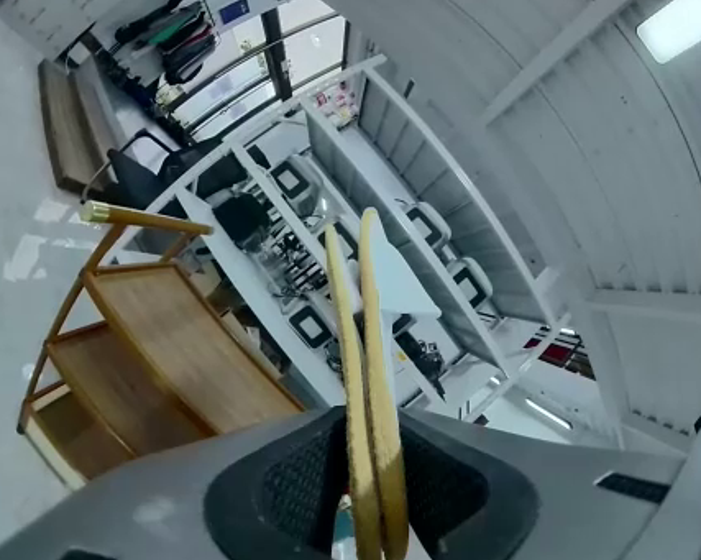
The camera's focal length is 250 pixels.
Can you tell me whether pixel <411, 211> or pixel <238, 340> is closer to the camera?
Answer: Pixel <238, 340>.
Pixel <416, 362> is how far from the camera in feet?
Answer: 4.6 ft.
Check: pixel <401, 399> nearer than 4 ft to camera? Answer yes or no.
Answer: No.
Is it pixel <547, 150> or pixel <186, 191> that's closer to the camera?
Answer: Pixel <186, 191>.
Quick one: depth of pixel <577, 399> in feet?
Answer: 10.2 ft.
